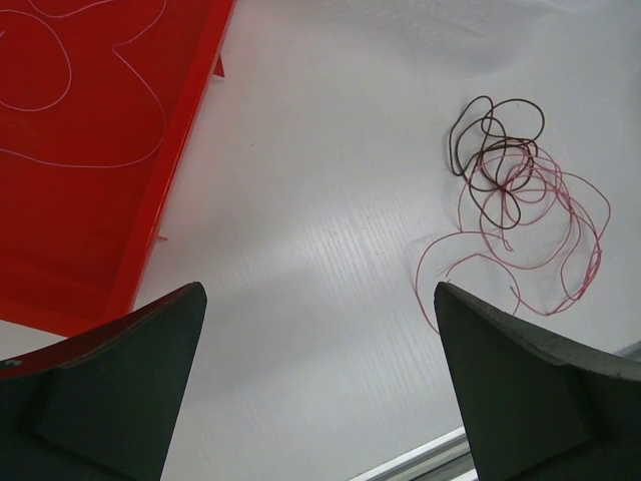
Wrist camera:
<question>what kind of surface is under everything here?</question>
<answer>it's a plain, smooth white surface, like a tabletop.</answer>
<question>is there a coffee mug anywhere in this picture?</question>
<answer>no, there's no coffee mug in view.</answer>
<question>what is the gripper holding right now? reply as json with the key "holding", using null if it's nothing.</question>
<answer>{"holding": null}</answer>
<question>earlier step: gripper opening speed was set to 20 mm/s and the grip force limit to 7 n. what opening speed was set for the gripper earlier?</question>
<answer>20 mm/s</answer>
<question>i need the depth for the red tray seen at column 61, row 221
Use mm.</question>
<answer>312 mm</answer>
